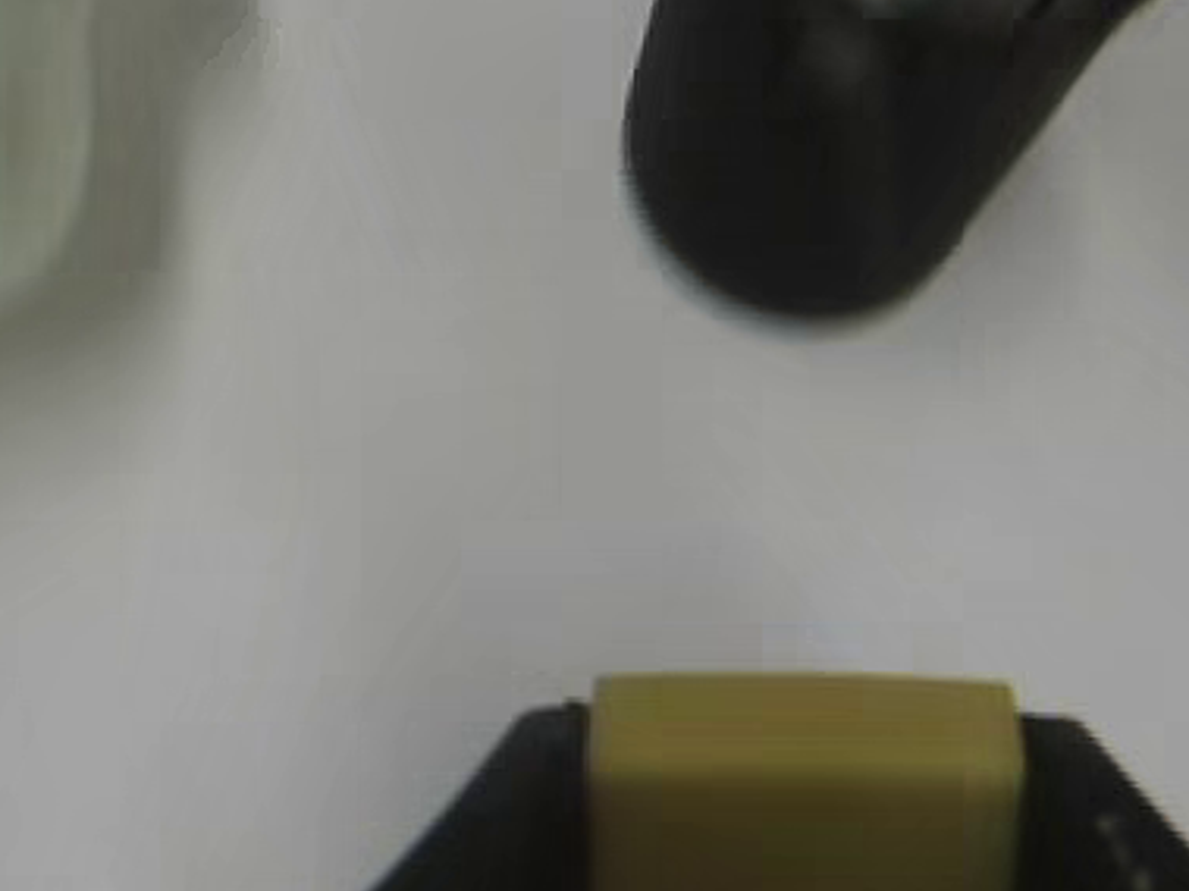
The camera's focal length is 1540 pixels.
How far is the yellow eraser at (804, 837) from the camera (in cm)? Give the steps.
True span ≈ 2.9 cm
Edges: (592, 833), (1015, 841)
Apparent span = √((1015 − 592)² + (841 − 833)²) = 423 px
Depth = focal length × true span ÷ apparent span = 1540 × 2.9 ÷ 423 = 10.6 cm
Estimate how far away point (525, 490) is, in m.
0.30
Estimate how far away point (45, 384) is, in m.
0.28
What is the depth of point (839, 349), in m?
0.32
